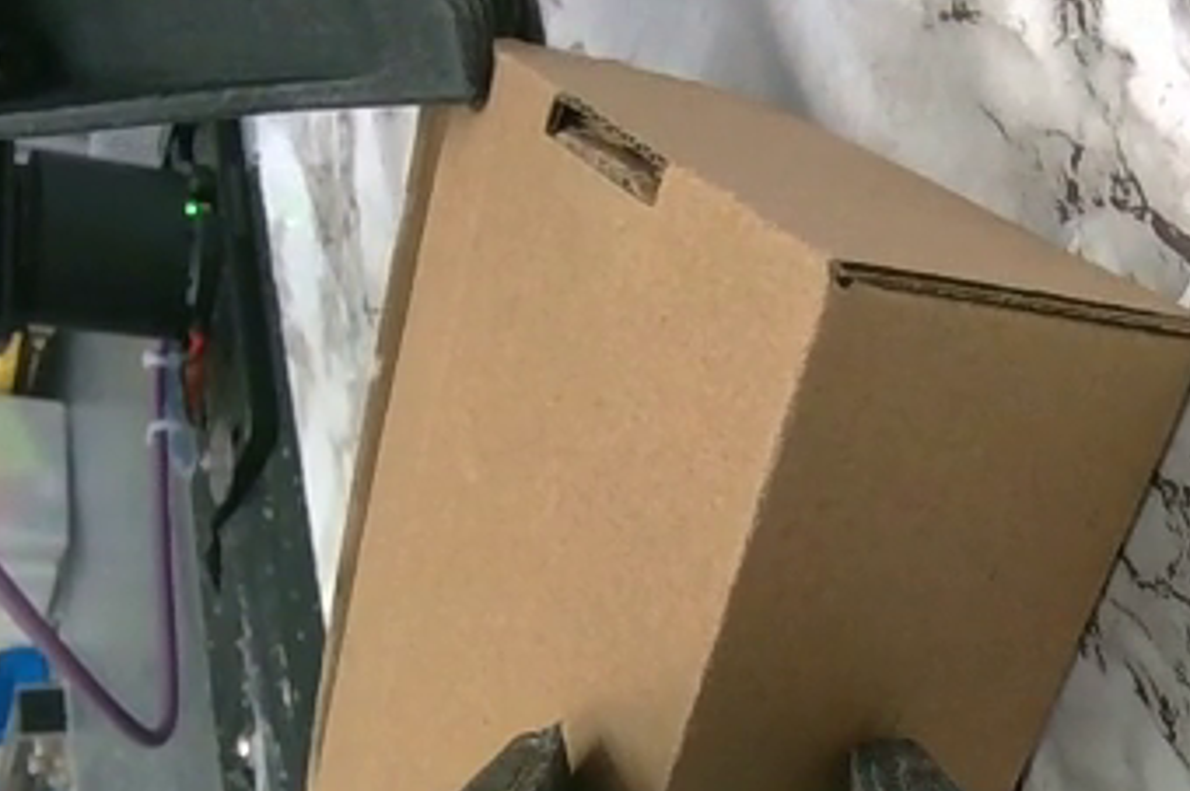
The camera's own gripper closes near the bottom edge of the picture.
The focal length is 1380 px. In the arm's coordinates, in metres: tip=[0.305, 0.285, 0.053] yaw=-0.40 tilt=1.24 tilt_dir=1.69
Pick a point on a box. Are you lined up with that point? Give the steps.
Box: at (757, 460)
Spot straight below the gripper: (713, 759)
Gap right in the image ≈ 0.029 m
Gap up in the image ≈ 0.027 m
Image right, in the arm's axes = (cos(yaw), sin(yaw)) = (cos(-0.40), sin(-0.40)) = (0.921, -0.389)
Image up, in the arm's axes = (-sin(yaw), cos(yaw)) = (0.389, 0.921)
Move = gap right * image right + gap up * image up = 0.029 * (0.921, -0.389) + 0.027 * (0.389, 0.921) = (0.037, 0.014) m
Target = tip + move = (0.305, 0.285) + (0.037, 0.014) = (0.342, 0.299) m
Length of the move = sqrt(0.037^2 + 0.014^2) = 0.040 m
Lined up (within 0.02 m)? 0.040 >= 0.02, so no
